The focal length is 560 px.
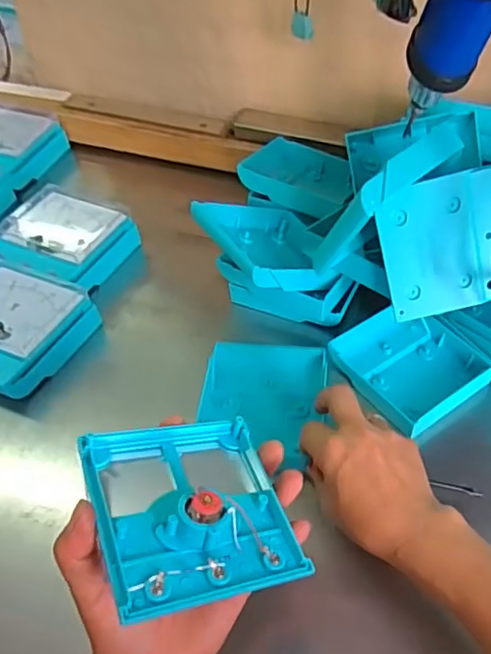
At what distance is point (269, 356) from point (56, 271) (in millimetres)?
223

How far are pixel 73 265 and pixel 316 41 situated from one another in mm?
344

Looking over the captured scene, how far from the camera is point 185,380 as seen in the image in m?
0.53

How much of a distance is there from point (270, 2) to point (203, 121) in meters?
0.14

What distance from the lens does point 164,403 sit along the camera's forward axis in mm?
519

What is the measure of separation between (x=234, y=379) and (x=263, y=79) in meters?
0.38

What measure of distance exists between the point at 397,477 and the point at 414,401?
0.15 meters

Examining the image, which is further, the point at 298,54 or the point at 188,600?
the point at 298,54

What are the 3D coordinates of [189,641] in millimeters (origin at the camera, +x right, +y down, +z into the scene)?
(-33, 179, 298)

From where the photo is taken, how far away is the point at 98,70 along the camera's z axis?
0.79 metres

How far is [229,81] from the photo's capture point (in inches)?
28.57

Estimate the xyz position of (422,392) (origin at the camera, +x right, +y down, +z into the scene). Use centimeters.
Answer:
(16.0, 6.1, 48.5)

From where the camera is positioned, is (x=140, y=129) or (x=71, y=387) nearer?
(x=71, y=387)

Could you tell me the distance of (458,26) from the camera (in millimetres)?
335

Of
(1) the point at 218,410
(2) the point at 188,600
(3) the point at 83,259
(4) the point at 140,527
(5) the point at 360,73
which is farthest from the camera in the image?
(5) the point at 360,73

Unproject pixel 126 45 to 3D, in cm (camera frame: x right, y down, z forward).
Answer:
(-12.5, -30.7, 76.2)

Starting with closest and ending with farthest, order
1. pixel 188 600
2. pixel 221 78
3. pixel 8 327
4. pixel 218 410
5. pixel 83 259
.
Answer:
1. pixel 188 600
2. pixel 218 410
3. pixel 8 327
4. pixel 83 259
5. pixel 221 78

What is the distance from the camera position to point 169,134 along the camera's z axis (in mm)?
729

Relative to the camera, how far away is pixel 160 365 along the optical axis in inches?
21.37

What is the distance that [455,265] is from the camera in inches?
17.62

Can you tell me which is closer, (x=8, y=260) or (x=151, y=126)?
(x=8, y=260)

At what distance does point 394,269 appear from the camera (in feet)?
1.51

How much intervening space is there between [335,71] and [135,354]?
1.233ft
